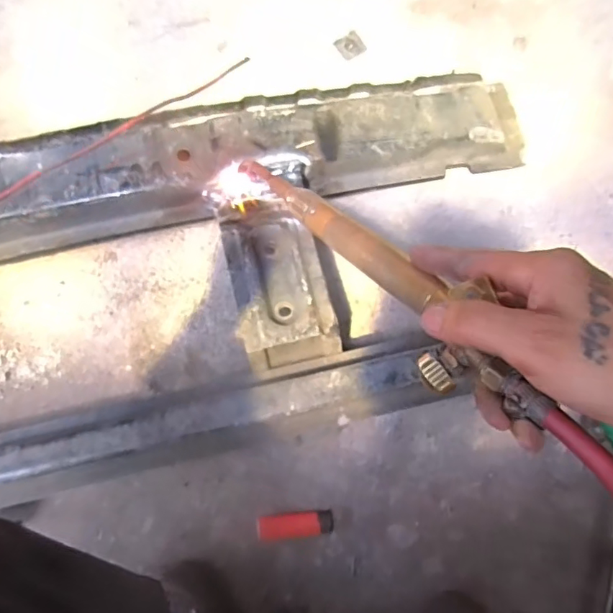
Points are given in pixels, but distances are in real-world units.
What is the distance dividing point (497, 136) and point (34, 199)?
506 millimetres

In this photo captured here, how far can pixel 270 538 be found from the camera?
53.6 cm

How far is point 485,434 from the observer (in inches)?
22.76

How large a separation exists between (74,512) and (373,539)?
0.33 m

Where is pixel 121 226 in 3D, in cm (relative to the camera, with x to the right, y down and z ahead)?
(-20.0, -8.7, 54.6)

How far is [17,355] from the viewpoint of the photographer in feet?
1.89

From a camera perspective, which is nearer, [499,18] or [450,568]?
[450,568]

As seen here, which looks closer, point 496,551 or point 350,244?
point 350,244

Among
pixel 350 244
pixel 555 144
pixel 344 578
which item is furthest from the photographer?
pixel 555 144

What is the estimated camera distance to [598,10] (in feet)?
2.24

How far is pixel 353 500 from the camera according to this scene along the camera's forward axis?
565 millimetres

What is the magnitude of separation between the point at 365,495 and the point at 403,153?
377 mm

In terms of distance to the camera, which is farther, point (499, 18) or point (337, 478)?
point (499, 18)

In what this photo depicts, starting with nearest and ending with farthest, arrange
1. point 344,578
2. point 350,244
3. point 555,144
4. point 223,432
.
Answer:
point 350,244 → point 223,432 → point 344,578 → point 555,144

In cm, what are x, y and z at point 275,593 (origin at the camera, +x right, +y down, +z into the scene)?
(-3.3, 30.3, 54.4)

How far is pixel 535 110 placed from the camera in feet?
2.14

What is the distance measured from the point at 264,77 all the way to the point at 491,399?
21.03 inches

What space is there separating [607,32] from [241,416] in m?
0.68

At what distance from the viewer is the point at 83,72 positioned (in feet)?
2.15

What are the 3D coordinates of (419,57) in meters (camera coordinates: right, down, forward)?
(0.147, -0.324, 0.666)

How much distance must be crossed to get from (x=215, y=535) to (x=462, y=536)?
266 mm

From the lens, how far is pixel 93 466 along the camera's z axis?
47.8 cm

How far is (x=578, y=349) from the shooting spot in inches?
8.58
